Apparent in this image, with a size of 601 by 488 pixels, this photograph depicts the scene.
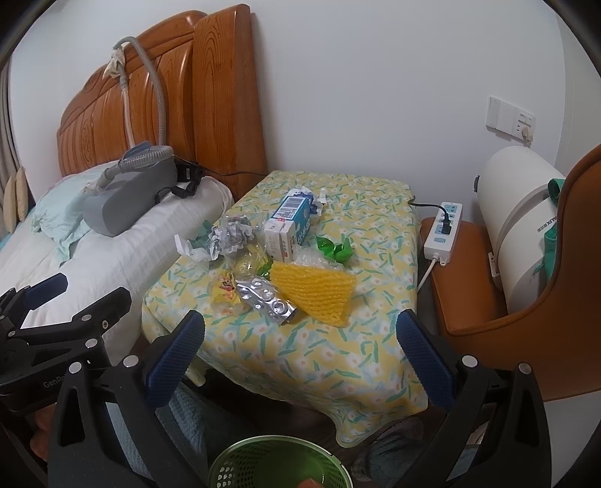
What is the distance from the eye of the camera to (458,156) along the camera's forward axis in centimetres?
47.7

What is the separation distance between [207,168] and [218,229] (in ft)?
0.898

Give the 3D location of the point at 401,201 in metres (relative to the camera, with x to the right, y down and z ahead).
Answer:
(0.230, -0.104, 0.483)

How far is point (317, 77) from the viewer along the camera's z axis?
18.96 inches

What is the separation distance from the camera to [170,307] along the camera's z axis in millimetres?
303

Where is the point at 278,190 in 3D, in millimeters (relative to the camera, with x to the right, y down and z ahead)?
(-51, -139, 555)

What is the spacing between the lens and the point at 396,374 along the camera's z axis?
21.5cm

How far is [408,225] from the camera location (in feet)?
1.368

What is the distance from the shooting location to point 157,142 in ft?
1.737

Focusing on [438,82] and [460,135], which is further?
[460,135]

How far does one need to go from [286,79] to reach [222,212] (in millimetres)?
398

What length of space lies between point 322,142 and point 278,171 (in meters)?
0.154

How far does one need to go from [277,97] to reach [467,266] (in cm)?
62.6

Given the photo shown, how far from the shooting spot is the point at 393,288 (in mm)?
309

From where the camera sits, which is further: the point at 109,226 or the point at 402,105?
the point at 402,105

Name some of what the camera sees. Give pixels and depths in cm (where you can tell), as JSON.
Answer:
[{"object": "carton", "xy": [291, 222], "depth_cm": 33.8}, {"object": "white appliance", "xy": [520, 210]}, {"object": "power strip", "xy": [443, 227], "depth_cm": 41.1}]

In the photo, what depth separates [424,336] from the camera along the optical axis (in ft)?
0.265

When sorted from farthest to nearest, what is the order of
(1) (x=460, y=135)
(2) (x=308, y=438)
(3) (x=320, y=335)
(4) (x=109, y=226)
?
(2) (x=308, y=438) > (1) (x=460, y=135) > (4) (x=109, y=226) > (3) (x=320, y=335)
